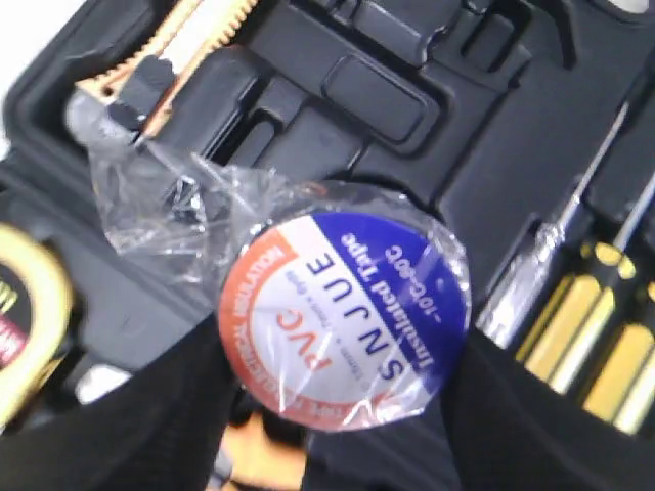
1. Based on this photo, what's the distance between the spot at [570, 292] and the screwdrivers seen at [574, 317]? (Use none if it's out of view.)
approx. 9 millimetres
